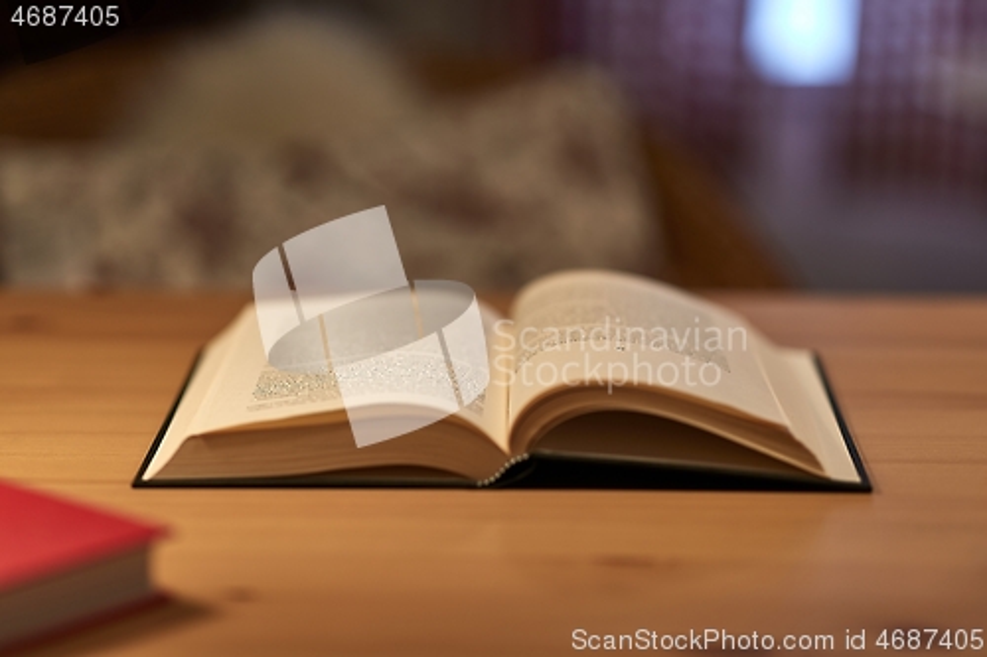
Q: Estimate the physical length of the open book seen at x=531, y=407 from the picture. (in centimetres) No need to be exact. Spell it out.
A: Twenty-seven centimetres.
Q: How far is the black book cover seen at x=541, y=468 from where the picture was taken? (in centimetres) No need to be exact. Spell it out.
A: Seventy centimetres.
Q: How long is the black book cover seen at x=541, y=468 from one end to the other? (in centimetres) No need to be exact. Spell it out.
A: Twenty-nine centimetres.
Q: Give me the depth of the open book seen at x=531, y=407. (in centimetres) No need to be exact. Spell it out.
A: Sixty-nine centimetres.
